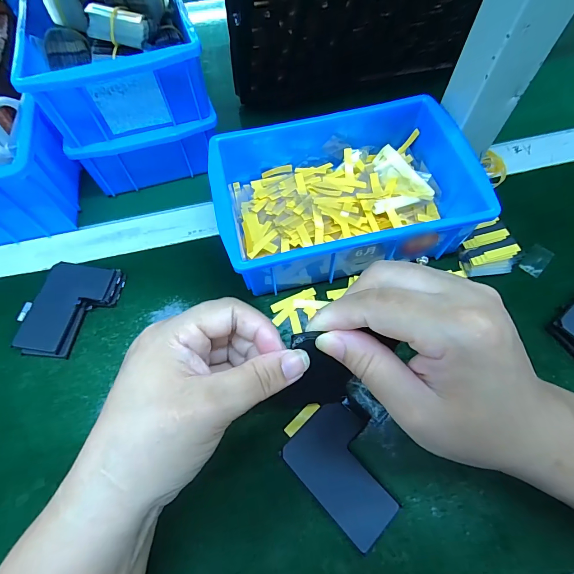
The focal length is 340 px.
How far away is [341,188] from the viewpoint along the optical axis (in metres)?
0.29

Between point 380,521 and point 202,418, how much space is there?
0.481ft

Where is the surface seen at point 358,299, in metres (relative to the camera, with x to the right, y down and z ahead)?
(0.031, 0.006, 0.149)

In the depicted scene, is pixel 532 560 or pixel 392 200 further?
pixel 392 200

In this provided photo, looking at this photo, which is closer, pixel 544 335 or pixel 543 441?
pixel 543 441

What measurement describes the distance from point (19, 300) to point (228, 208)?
19.2cm

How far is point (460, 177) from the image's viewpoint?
0.882 ft

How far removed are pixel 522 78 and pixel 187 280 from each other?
0.30m

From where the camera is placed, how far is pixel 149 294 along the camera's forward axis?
29.1cm

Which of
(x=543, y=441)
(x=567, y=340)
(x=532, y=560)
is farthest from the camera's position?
(x=567, y=340)

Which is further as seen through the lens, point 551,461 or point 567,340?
point 567,340

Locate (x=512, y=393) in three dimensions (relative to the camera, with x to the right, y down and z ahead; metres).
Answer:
(0.086, 0.041, 0.129)

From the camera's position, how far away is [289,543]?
0.689 feet

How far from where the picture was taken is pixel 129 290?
0.29 metres

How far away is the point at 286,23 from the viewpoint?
0.912 feet

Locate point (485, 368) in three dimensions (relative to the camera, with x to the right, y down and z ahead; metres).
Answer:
(0.074, 0.030, 0.126)

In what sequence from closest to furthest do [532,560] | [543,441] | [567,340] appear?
[543,441] → [532,560] → [567,340]

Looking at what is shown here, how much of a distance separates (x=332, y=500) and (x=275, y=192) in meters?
0.24

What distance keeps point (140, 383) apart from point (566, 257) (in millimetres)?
346

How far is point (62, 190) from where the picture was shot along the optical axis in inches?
12.11

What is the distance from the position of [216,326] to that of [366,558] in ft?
0.56

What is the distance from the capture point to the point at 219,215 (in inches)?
9.80

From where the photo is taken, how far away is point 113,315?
0.28 meters
